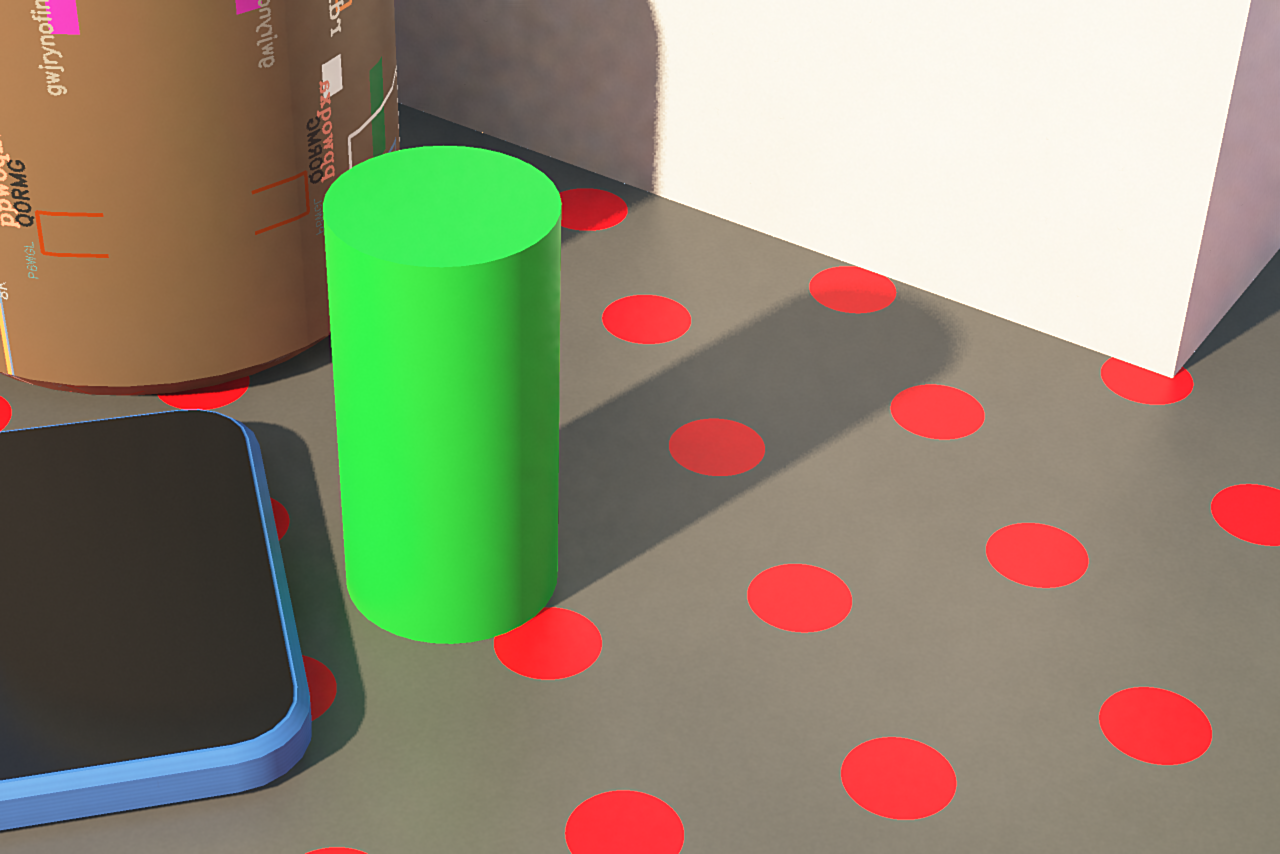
Report the depth value at the cylinder at pixel (x=446, y=388). Use centimeters. Roughly is fine. Leave out the unit.
Answer:
29
is the camera less than 20 cm away from the point at (x=308, y=258)
Yes or no?
Answer:
no
what depth is the point at (x=1274, y=192) at
Use centimeters. Roughly is fine. Leave out the unit.
Answer:
39
What's the z-distance of the point at (x=23, y=657) from the camera (centimeters)? Roughly is fine. Leave out the unit.
Answer:
30
Answer this for the image: the point at (x=1266, y=261) closer to the camera than the point at (x=439, y=182)? Yes or no?
Answer:
no
Now find how far the point at (x=439, y=182) is from the point at (x=169, y=464). Use centimeters. Roughly is fine. Leave out the unit.
Answer:
7
Find the depth of the point at (x=169, y=464). Use centimeters. Roughly is fine. Leave out the unit.
Answer:
33
Please give distance of the cylinder at pixel (x=446, y=388) from the point at (x=164, y=630). Use centimeters. Roughly is fine. Leave out the unit.
Answer:
5
